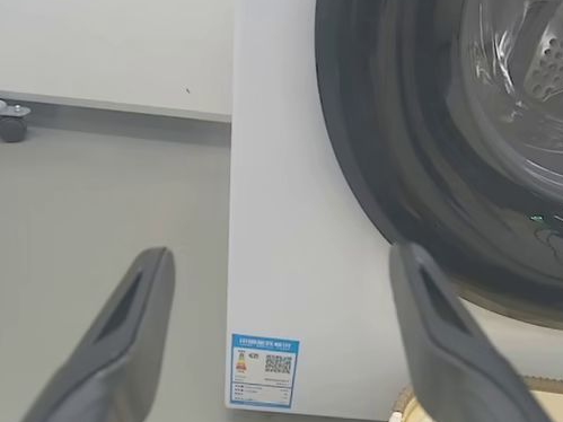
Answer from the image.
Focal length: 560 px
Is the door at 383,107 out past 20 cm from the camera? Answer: Yes
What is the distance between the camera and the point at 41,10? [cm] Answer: 83.4 cm
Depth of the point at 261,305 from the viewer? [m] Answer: 0.450 m
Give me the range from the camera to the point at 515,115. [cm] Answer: 37.3 cm
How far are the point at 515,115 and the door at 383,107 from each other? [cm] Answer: 11.2 cm
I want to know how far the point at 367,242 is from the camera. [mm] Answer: 402 mm
